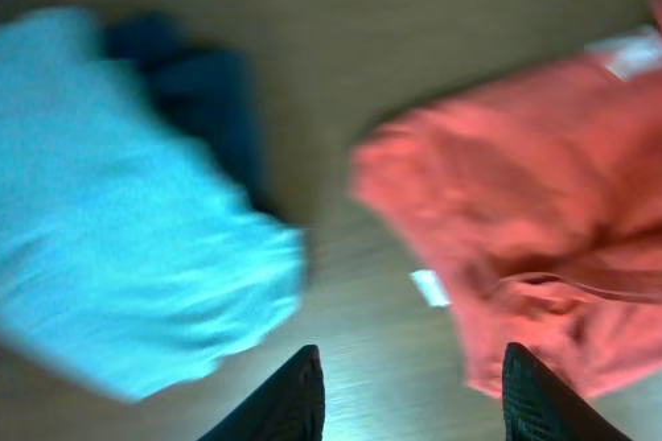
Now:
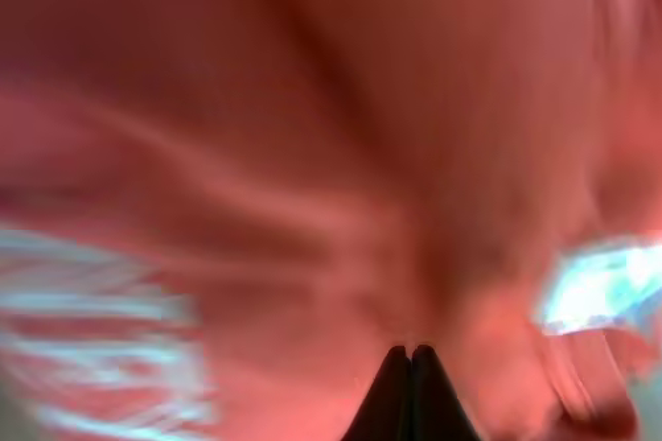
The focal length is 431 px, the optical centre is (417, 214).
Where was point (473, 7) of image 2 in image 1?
out of view
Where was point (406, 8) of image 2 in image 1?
out of view
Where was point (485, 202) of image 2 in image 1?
out of view
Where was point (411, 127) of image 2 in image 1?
out of view
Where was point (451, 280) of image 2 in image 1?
out of view
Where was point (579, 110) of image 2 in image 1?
out of view
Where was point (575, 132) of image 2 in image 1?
out of view
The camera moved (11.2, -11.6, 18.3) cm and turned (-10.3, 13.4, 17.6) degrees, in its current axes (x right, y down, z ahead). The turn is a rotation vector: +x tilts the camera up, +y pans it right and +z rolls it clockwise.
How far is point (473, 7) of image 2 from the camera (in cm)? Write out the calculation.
Match in image 1: out of view, so can't triangulate
Estimated depth ~ 10.7 cm
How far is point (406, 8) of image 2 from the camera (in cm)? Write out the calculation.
Match in image 1: out of view, so can't triangulate
Estimated depth ~ 10.3 cm
